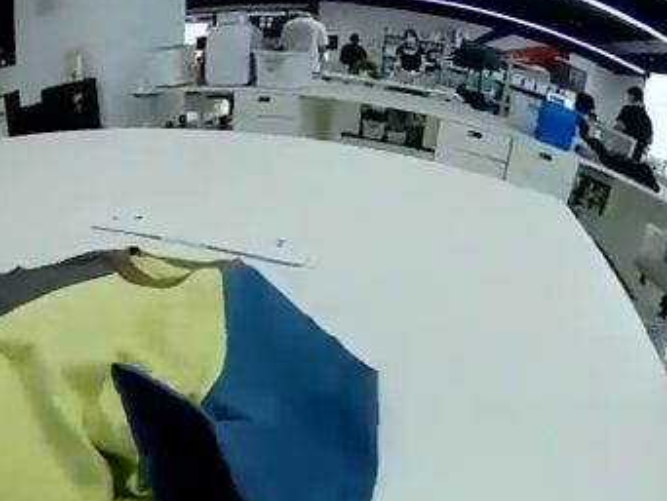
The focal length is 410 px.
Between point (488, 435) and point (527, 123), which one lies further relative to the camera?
point (527, 123)

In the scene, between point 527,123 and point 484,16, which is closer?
point 527,123

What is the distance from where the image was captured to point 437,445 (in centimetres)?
24.5

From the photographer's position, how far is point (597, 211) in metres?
3.01

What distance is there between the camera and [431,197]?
0.70m

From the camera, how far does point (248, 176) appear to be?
2.252 feet

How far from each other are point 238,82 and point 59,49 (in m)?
1.31

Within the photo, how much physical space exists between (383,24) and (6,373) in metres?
6.55

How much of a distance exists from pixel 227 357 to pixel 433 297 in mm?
224

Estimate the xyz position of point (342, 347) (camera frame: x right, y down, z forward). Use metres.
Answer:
(0.007, 0.074, 0.309)

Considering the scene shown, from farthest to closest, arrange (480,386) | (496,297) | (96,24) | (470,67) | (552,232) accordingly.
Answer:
(470,67) → (96,24) → (552,232) → (496,297) → (480,386)

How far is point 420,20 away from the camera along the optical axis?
5519mm

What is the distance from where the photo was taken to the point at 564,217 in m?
0.77

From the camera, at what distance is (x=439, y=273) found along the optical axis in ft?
1.50

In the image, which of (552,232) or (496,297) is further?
(552,232)

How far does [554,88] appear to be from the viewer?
13.440 feet

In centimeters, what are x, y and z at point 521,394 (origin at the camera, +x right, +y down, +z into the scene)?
(15.9, 10.9, 29.9)

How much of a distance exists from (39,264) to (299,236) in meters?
0.31

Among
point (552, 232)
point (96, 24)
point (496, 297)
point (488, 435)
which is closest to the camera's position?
point (488, 435)

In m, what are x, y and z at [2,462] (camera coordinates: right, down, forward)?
(-0.198, 0.120, 0.163)

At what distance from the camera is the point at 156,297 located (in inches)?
13.31

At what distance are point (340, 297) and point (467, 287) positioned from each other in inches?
5.95

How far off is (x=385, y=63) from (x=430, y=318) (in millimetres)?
5518
